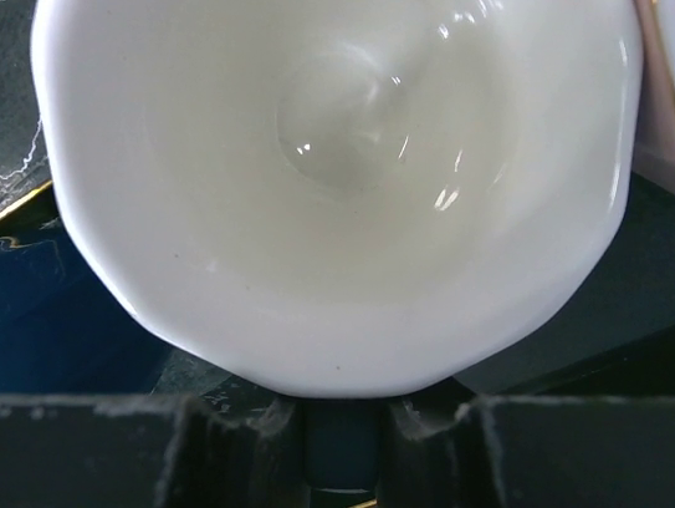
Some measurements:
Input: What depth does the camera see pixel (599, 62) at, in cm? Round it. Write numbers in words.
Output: Six centimetres
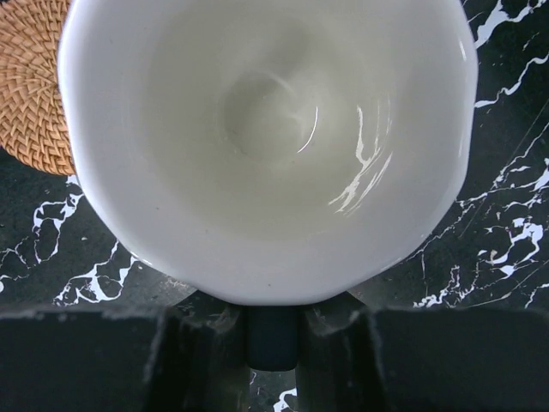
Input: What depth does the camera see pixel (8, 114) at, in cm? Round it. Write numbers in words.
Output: Nineteen centimetres
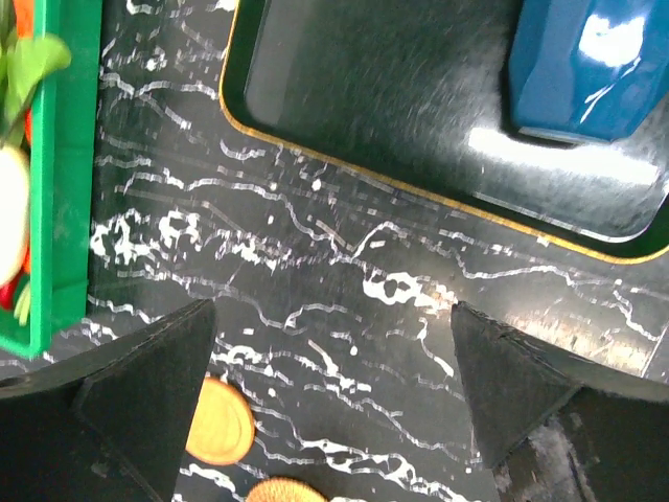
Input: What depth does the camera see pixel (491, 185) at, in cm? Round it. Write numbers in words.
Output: Twenty-eight centimetres
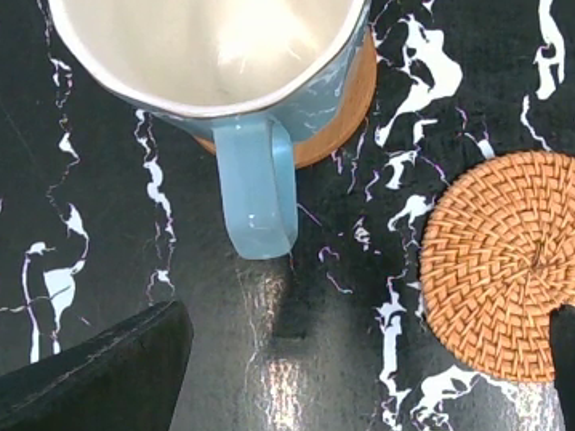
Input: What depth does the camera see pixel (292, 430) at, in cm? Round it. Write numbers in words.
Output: Twenty-seven centimetres
